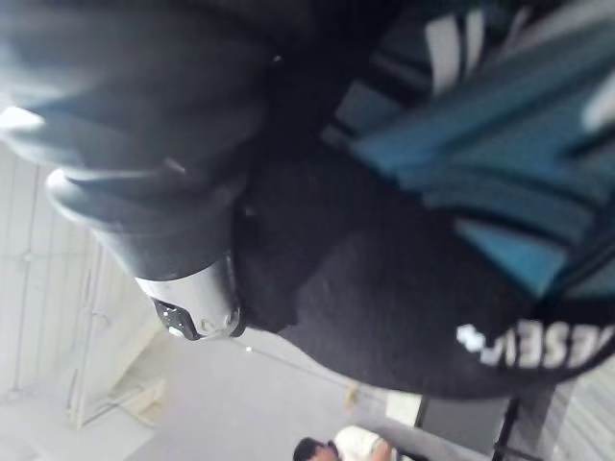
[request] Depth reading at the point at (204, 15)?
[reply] about 0.094 m
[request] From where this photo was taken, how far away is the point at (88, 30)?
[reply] about 0.086 m
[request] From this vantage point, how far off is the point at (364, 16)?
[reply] about 0.103 m
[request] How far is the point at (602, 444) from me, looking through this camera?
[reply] about 1.049 m
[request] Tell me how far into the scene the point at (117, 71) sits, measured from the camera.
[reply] about 0.095 m
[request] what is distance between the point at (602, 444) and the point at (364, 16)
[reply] about 1.693 m
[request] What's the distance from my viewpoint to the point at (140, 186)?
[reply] about 0.129 m
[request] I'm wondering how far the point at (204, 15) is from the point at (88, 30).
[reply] about 0.035 m
